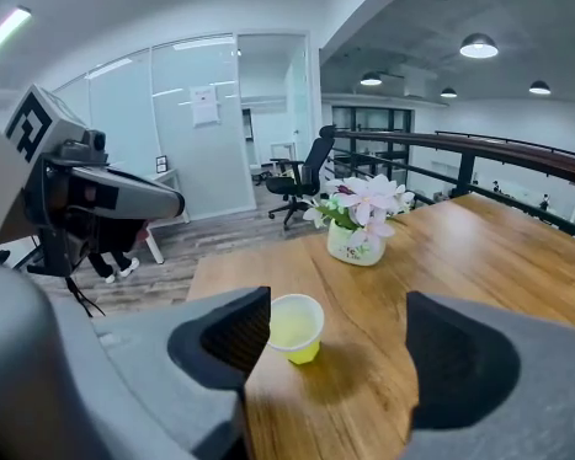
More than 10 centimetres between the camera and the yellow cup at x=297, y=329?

yes

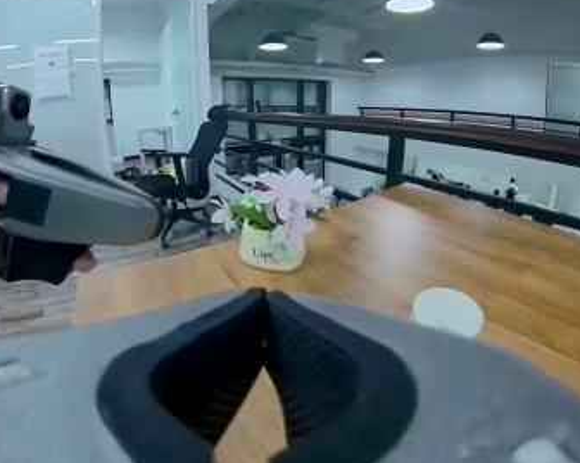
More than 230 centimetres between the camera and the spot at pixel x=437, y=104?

yes

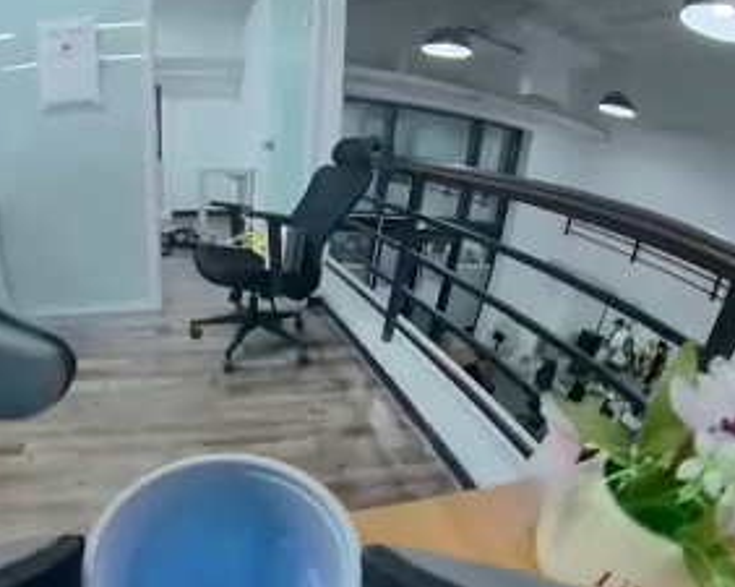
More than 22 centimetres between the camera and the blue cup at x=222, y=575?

no

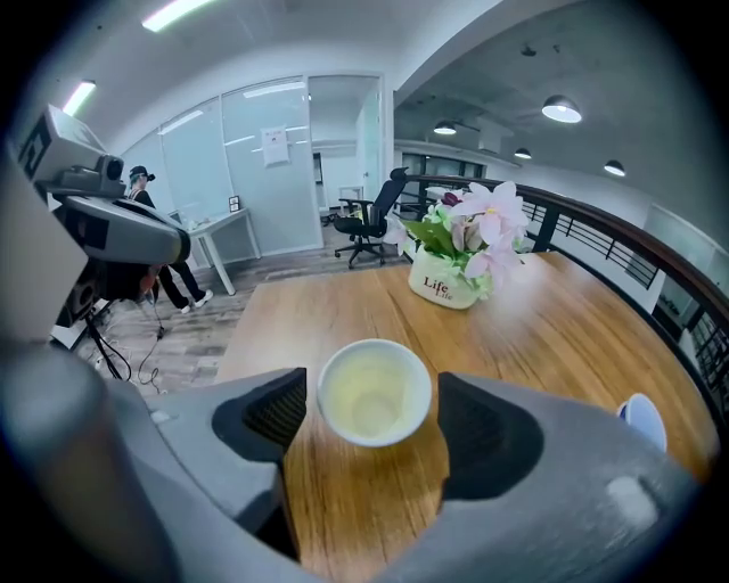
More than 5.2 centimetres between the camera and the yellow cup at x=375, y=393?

yes

